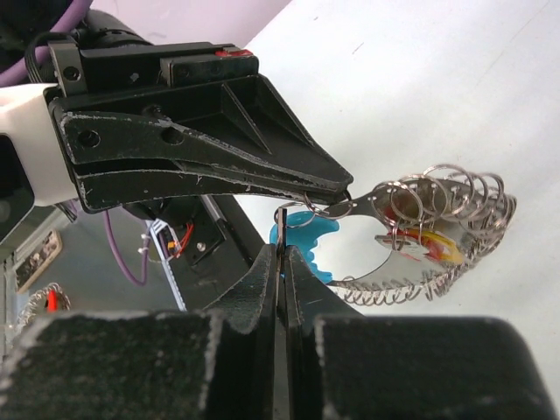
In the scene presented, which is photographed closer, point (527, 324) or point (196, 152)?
point (196, 152)

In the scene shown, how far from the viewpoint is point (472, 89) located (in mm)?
433

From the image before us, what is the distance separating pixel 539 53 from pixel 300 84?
334 mm

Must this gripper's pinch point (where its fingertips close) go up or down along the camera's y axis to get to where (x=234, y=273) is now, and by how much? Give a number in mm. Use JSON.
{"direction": "down", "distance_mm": 71}

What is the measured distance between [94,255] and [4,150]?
60.4 cm

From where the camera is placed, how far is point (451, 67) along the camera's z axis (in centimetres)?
46.1

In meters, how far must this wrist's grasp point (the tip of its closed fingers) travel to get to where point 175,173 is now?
0.06

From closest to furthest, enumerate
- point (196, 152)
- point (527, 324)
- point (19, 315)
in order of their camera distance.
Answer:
point (196, 152)
point (527, 324)
point (19, 315)

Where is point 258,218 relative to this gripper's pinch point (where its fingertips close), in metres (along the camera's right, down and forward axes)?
(-0.037, -0.008, 0.369)

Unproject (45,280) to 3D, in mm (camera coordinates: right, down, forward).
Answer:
(-514, 147, 730)

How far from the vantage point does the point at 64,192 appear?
166mm

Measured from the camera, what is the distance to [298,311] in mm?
77

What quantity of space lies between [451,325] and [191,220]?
560 mm

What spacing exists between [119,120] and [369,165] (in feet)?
1.21

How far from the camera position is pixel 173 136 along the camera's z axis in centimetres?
15.0

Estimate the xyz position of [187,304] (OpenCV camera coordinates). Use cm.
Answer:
(-14.5, 13.8, 51.2)

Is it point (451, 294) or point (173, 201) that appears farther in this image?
point (173, 201)

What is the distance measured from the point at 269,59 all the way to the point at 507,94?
0.42 metres

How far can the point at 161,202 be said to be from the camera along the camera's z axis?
0.50m

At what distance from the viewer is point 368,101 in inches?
19.85

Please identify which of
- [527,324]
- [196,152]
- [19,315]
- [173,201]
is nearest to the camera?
[196,152]

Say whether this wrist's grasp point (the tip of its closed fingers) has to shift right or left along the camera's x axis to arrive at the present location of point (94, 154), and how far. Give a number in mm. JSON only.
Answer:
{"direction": "left", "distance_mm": 81}

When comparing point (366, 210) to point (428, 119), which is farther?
point (428, 119)

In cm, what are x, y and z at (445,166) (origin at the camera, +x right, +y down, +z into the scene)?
(18.9, -5.3, 39.8)

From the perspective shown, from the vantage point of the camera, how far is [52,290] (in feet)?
2.22

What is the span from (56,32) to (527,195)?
42.1 centimetres

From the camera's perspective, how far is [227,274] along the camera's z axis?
19.58 inches
